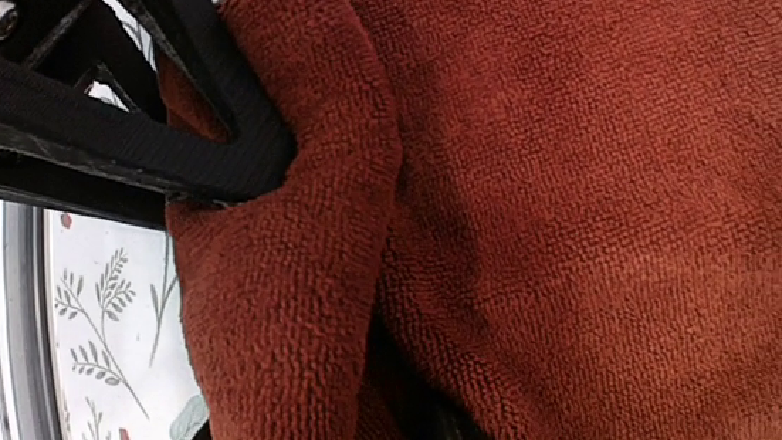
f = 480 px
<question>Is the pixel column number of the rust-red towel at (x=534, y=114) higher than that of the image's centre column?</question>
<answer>yes</answer>
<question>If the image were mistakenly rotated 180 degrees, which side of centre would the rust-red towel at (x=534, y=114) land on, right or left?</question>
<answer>left</answer>
